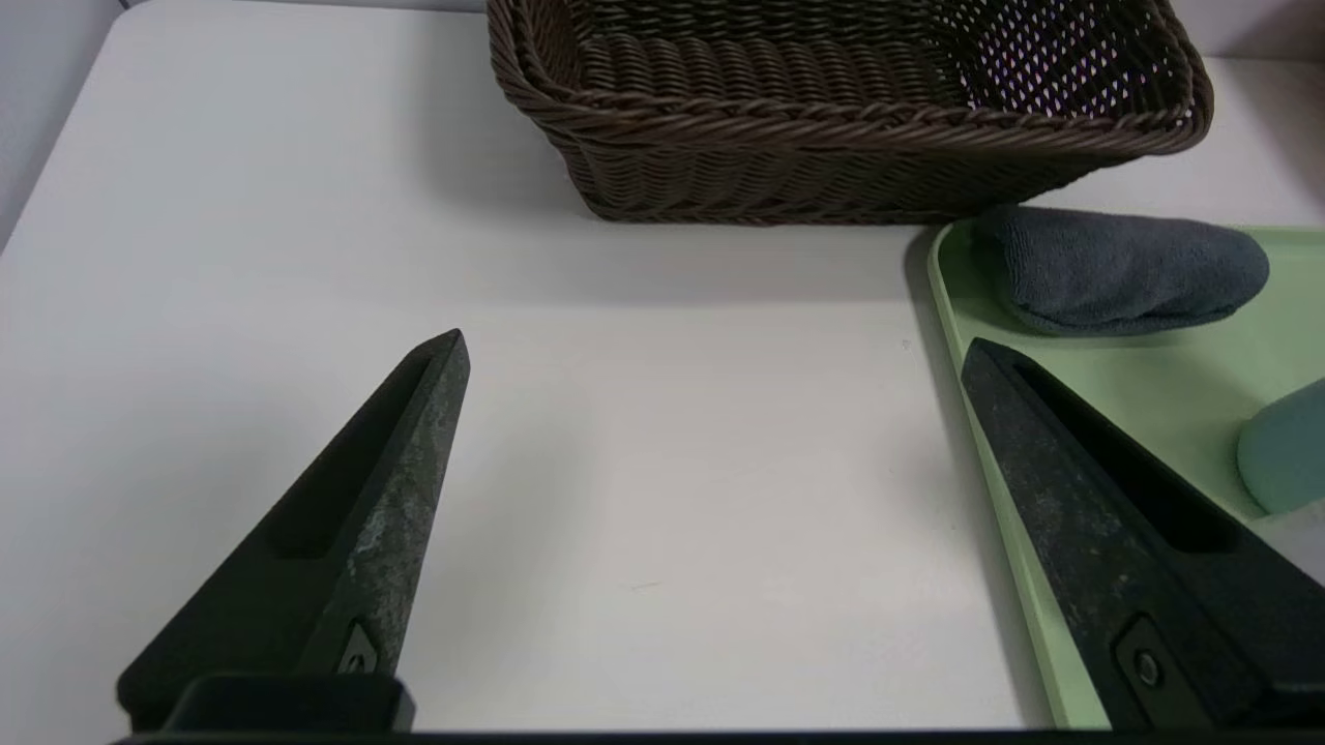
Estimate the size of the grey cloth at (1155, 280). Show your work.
Real span ≈ 12.6 cm
Edges: (987, 266), (1261, 289)
Apparent span = √((1261 − 987)² + (289 − 266)²) = 275 px
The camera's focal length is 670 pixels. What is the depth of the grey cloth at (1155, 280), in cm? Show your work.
Distance from the camera = focal length × real span ÷ apparent span = 670 × 12.6 ÷ 275 = 30.7 cm
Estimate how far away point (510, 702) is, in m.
0.233
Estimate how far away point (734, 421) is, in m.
0.294
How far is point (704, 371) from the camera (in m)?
0.304
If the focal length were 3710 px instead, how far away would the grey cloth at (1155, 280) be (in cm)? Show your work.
Distance from the camera = focal length × real span ÷ apparent span = 3710 × 12.6 ÷ 275 = 170.0 cm
